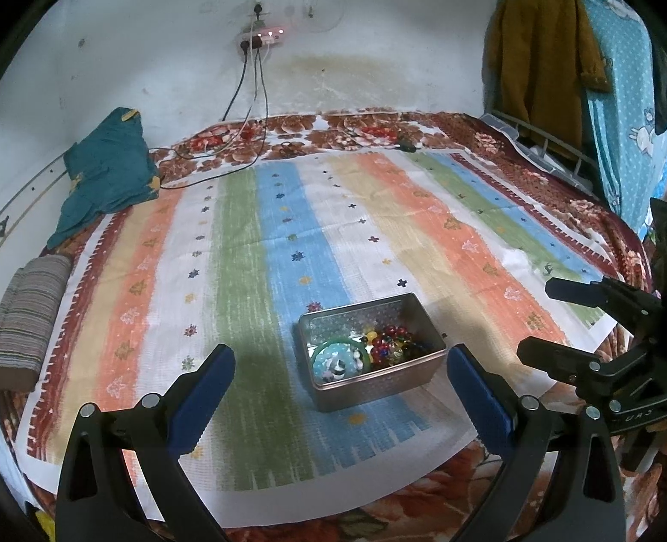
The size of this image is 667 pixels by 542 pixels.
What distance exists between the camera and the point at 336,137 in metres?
0.908

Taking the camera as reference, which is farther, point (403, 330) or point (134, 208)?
point (134, 208)

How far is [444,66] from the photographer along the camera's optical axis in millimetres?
923

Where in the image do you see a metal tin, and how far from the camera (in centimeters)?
(381, 384), 24.7 centimeters

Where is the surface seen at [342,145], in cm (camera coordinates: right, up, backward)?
(3.0, 45.3, -87.6)

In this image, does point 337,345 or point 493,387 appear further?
point 337,345

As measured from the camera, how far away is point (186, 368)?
0.289 metres

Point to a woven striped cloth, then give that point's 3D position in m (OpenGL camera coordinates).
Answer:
(250, 249), at (-0.154, 0.040, -0.473)

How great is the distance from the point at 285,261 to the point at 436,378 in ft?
1.003

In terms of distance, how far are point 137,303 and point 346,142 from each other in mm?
844

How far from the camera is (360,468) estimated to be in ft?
0.639

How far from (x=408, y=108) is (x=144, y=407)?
4.497 feet

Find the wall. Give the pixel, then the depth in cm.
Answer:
(357, 48), 81.8 cm

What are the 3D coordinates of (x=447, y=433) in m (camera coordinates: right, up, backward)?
(0.109, -0.157, -0.202)

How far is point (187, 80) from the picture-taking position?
2.380ft

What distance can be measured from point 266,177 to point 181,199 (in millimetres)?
252

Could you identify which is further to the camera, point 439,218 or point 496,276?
point 439,218

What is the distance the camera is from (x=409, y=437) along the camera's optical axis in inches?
8.33

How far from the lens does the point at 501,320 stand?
348 mm

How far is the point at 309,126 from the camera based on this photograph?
0.942m
